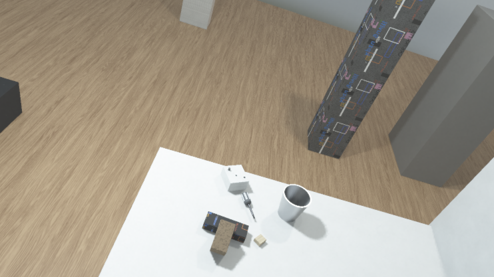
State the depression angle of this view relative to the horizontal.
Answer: 38 degrees.
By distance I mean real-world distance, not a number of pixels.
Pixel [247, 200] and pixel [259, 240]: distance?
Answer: 5 inches.
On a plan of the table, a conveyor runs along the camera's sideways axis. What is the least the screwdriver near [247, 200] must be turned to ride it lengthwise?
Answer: 70 degrees.
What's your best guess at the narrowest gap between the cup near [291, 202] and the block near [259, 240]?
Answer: 4 inches.
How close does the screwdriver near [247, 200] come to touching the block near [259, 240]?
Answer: 2 inches.
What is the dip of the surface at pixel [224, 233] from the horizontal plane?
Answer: 24 degrees.
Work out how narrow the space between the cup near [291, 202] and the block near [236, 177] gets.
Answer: 4 inches.
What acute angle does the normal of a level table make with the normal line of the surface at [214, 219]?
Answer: 0 degrees.
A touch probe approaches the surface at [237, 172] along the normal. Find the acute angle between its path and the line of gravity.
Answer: 0 degrees.
